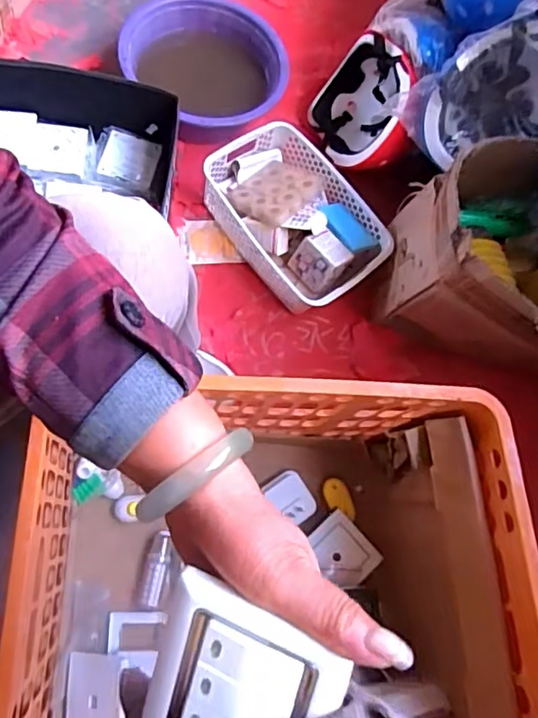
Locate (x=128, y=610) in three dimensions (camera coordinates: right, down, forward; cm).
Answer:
(-17.8, 29.7, 71.7)

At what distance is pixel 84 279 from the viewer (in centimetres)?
29.7

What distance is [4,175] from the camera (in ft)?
0.929

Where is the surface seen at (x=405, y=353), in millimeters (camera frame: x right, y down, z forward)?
(210, -20, 925)

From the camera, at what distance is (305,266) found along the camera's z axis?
2.827 ft

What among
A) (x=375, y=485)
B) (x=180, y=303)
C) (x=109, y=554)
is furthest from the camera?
(x=375, y=485)

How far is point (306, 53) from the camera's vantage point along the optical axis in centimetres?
106.5

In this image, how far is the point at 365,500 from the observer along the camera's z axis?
81.8cm

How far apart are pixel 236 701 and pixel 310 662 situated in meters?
0.042

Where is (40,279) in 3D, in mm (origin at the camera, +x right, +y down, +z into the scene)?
(-124, -44, 283)

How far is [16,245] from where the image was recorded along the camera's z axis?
0.932 ft

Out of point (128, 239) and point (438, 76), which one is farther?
point (438, 76)

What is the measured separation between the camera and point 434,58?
0.834 meters

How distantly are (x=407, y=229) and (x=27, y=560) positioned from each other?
0.654 m

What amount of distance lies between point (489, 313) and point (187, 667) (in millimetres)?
585

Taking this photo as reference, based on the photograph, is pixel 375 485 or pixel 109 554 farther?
pixel 375 485

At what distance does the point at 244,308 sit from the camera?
0.888m

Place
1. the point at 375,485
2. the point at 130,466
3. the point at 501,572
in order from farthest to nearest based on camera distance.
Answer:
the point at 375,485 → the point at 501,572 → the point at 130,466

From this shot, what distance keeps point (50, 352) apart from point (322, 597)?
6.93 inches

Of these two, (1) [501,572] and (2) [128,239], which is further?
(1) [501,572]

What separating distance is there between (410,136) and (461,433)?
1.584 ft

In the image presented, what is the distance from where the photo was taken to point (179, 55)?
96.7 cm

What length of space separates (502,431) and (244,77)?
2.526 feet
